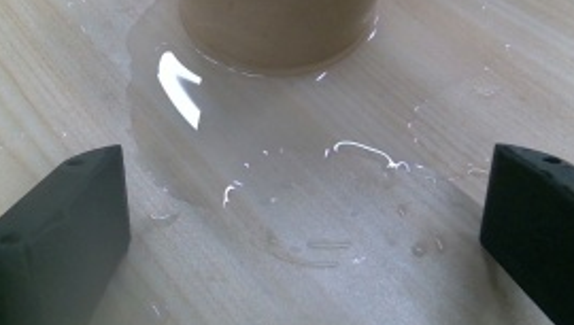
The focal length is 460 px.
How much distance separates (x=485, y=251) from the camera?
10.5 cm

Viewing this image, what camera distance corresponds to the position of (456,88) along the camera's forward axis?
125 millimetres

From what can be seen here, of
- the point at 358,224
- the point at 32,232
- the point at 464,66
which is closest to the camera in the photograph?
the point at 32,232

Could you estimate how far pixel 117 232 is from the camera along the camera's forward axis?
92mm

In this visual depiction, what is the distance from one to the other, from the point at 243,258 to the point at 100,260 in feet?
0.111

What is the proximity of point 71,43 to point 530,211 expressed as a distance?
4.75 inches

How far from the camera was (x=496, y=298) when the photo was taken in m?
0.101

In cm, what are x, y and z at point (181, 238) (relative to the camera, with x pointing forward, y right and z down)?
(10.4, -2.4, 1.7)

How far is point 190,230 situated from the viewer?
0.343 ft

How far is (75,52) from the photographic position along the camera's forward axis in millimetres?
126

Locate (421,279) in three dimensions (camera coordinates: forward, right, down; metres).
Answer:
(0.102, 0.029, 0.025)

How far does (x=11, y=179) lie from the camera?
0.108m

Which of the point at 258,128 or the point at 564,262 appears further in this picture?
the point at 258,128

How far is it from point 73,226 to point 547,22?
0.139 meters

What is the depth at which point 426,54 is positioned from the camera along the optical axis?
0.427 ft

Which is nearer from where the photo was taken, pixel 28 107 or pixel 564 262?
pixel 564 262

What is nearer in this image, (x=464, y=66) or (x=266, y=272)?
(x=266, y=272)

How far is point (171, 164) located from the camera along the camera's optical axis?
0.112 meters

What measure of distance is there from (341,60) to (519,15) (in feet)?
0.187

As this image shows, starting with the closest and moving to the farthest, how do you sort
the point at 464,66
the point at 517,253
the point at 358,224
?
the point at 517,253 → the point at 358,224 → the point at 464,66

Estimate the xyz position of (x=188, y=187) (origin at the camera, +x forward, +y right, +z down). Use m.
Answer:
(0.109, -0.024, 0.006)

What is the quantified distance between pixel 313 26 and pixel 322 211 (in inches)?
1.70

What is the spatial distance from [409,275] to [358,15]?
0.204 ft
